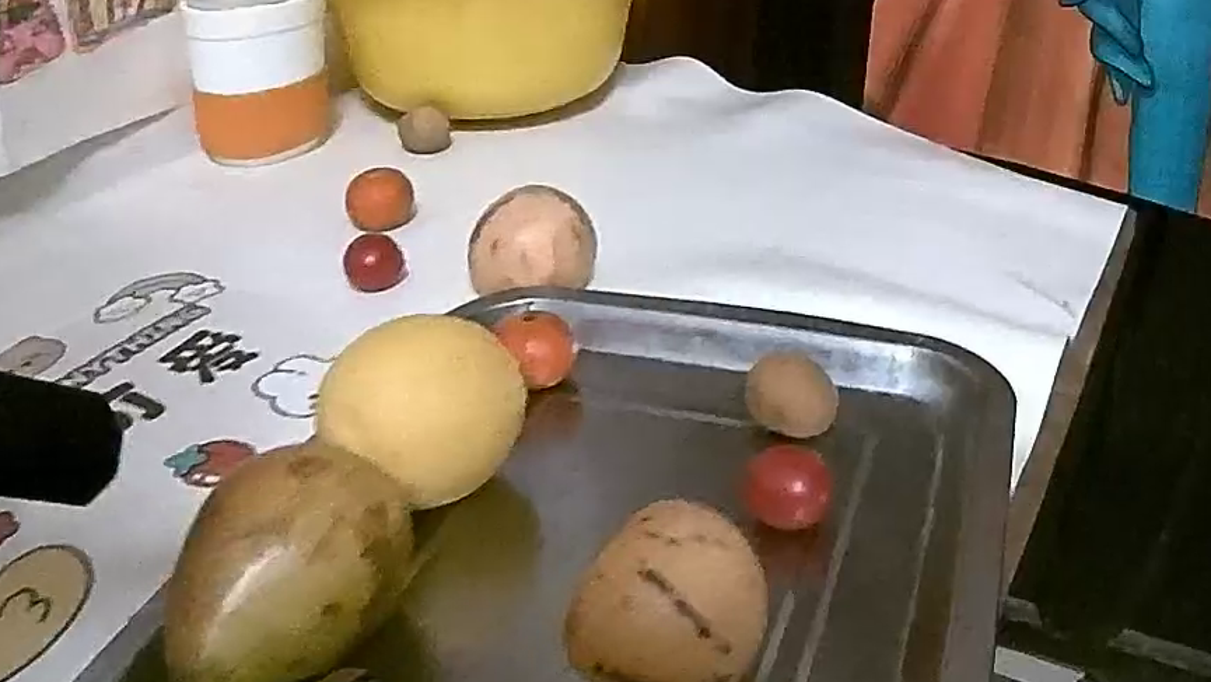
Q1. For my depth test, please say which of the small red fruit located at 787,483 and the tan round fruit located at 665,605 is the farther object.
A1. small red fruit

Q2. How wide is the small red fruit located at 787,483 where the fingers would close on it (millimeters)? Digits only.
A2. 24

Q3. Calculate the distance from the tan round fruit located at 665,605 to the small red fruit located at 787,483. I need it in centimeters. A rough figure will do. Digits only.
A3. 8

